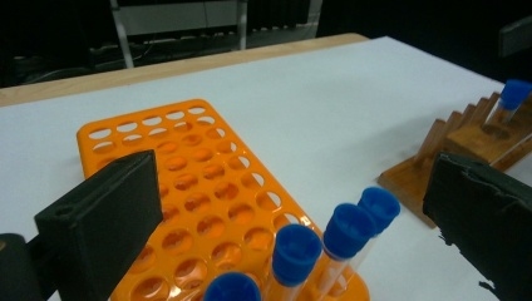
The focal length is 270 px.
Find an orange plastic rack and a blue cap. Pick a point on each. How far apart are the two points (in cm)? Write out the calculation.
Orange plastic rack: at (227, 203), depth ≈ 19.2 cm
Blue cap: at (297, 242), depth ≈ 9.5 cm
Offset in the image plane ≈ 3.9 cm
Depth offset = 19.2 − 9.5 = 9.7 cm
Straight-line distance = √(offset in the image plane² + depth offset²) = √(3.9² + 9.7²) = 10.5 cm
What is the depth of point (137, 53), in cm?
191.3
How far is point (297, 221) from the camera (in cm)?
18.9
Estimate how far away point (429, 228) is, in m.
0.250
